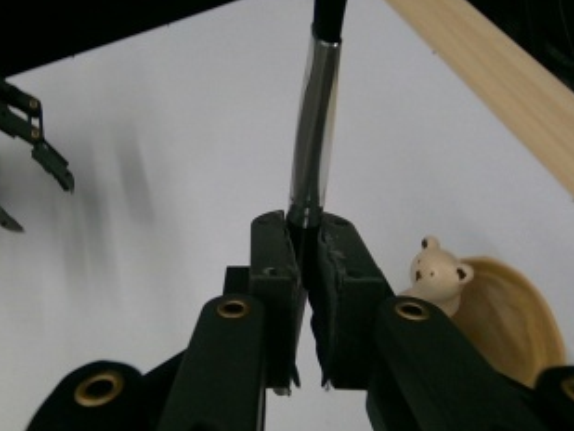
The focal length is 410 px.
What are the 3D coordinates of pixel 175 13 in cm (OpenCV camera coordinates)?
(-14.9, -26.9, 52.5)

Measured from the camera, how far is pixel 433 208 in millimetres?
338

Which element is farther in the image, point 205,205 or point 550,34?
point 550,34

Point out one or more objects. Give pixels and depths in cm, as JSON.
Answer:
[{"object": "silver barrel", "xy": [314, 112], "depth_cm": 8.4}]

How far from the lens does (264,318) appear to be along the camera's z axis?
0.070m

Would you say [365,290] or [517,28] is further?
[517,28]

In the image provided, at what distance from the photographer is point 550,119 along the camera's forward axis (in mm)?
407

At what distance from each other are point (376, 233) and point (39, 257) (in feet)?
0.962

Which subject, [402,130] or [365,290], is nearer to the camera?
[365,290]

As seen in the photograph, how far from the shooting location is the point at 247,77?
434 mm

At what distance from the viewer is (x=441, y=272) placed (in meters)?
0.203

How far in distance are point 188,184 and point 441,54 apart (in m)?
0.318

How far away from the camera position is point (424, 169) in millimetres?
357

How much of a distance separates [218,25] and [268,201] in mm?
261

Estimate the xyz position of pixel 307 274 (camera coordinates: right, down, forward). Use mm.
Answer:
(5, 15, 103)

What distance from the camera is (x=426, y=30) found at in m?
0.483

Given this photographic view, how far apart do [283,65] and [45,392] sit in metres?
0.375

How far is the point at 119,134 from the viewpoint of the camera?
40.8 cm
